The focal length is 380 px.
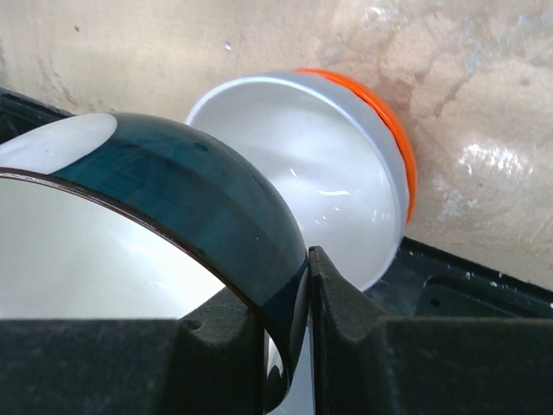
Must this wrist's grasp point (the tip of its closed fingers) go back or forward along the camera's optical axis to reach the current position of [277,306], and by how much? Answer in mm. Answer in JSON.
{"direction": "back", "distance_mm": 57}

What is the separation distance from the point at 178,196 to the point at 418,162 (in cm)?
17.5

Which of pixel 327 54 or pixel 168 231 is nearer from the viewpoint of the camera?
pixel 168 231

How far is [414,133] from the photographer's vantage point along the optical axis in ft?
0.709

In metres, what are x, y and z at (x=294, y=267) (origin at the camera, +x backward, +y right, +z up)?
(-0.106, 0.005, -0.017)

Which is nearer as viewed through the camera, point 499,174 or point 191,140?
point 191,140

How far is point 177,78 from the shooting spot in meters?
0.304

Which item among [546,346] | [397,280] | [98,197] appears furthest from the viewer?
[397,280]

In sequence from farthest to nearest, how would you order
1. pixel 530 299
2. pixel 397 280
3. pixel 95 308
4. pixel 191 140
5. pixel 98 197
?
pixel 397 280 > pixel 530 299 > pixel 95 308 > pixel 191 140 > pixel 98 197

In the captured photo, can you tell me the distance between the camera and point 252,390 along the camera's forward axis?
0.233 ft

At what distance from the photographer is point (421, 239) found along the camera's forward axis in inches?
9.48

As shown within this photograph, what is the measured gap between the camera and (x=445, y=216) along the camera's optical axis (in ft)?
0.740

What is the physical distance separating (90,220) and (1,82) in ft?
1.461

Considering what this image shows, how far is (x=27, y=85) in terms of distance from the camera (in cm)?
44.0

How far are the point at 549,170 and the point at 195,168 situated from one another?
0.601 ft

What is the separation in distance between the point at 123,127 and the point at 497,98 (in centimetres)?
17.8

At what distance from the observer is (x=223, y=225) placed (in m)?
0.088

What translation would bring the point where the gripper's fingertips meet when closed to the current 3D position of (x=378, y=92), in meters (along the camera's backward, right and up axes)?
(-0.069, 0.055, 0.085)

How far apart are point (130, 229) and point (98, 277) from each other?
2.3cm

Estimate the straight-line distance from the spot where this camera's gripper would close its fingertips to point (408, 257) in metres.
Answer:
0.130

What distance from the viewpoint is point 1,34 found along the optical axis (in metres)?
0.424

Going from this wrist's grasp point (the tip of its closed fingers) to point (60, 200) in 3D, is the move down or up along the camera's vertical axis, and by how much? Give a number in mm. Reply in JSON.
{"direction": "up", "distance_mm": 20}

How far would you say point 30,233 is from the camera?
5.35 inches

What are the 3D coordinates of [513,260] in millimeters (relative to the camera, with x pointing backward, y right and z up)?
(-212, 140, -31)

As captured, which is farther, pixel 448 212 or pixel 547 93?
pixel 448 212

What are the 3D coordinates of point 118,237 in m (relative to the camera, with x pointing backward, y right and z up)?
(-0.156, -0.064, -0.012)

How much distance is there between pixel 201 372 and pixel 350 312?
0.143 feet
